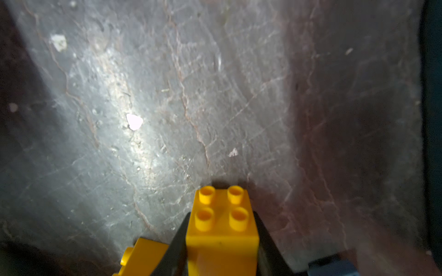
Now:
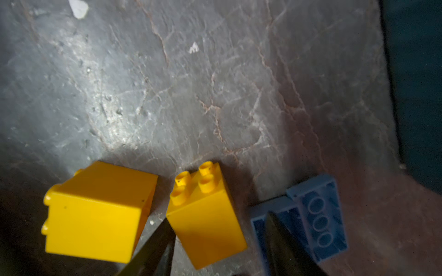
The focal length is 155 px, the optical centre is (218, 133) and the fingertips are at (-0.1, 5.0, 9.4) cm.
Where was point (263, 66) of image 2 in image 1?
[297, 167]
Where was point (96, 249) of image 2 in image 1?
out of view
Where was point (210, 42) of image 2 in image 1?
[249, 148]
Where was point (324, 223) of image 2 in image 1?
out of view
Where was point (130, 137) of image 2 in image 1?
[169, 220]
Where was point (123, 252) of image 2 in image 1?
out of view
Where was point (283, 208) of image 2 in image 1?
out of view
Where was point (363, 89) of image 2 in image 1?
[395, 187]
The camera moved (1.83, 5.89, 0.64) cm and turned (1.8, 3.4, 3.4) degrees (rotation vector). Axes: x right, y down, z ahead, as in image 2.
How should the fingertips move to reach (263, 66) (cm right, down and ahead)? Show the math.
Same point in image 1: (297, 167)
Lens distortion: small
Corrected for the turn = (297, 167) rotated by (-1.8, -3.4, -3.4) degrees = (288, 167)
Shift in y = 167 - 66 = 101 px
Pixels from centre = 167 - 133 = 34 px
Depth = (focal length · move down - pixels from centre · move ahead) / shift = (155 · 5.89 - 34 · 0.64) / 101 = (912.95 - 21.76) / 101 = 891.19 / 101 = 8.8 cm
Right of the camera ≈ 2.6 cm
Down from the camera ≈ -3.6 cm
Offset = (right, down, depth) - fingertips = (2.6, -3.6, 8.8) - (-0.1, 5.0, 9.4) = (2.7, -8.6, -0.6) cm
Between the fingers? no
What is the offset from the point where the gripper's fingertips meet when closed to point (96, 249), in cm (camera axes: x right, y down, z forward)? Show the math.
Same point in image 1: out of view, so can't triangulate
Depth by eye ≈ 7.6 cm
Right of the camera ≈ -6.0 cm
Down from the camera ≈ 5.4 cm
Offset = (right, down, depth) - fingertips = (-6.0, 5.4, 7.6) - (-0.1, 5.0, 9.4) = (-5.9, 0.4, -1.8) cm
Between the fingers? no
